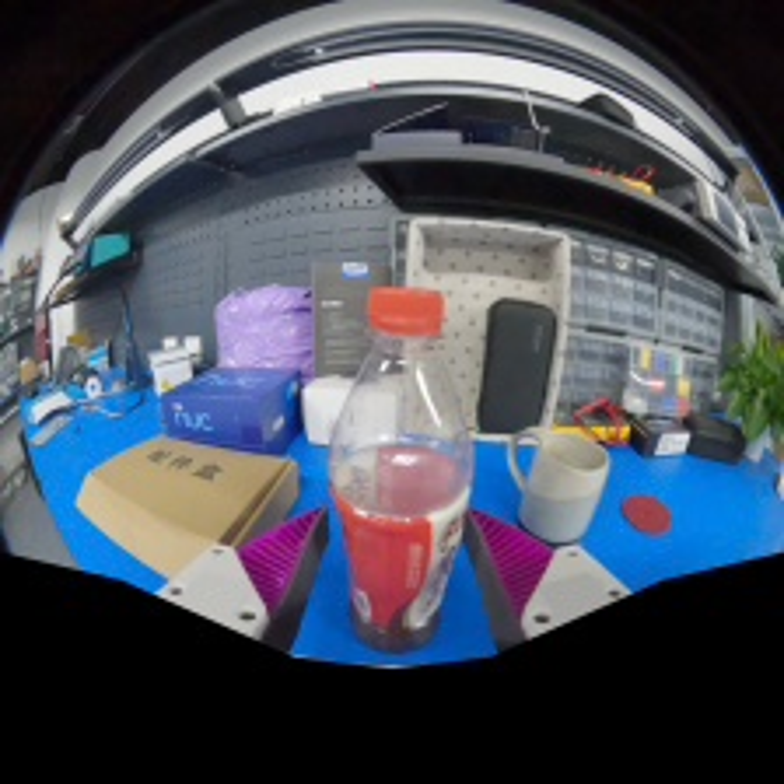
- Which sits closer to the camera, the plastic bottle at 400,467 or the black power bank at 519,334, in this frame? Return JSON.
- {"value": "plastic bottle"}
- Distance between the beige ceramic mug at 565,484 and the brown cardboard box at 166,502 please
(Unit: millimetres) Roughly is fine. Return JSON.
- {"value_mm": 357}
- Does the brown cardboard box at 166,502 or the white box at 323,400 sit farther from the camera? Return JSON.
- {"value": "white box"}
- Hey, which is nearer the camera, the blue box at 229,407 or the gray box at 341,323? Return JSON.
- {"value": "blue box"}
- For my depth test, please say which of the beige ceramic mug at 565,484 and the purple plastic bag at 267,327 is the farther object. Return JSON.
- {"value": "purple plastic bag"}
